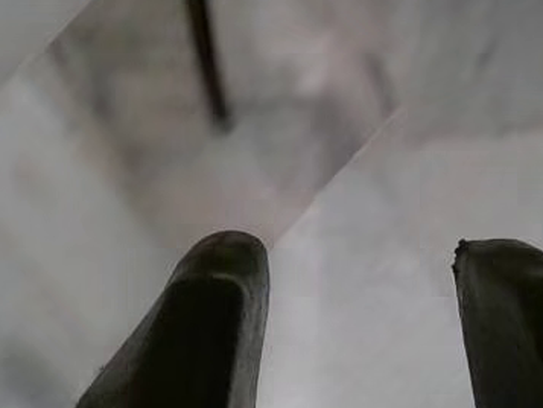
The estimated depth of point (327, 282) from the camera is 26 inches.
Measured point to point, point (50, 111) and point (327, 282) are 14 inches apart.
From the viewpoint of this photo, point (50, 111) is 26 inches away.
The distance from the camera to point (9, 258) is 26 inches.
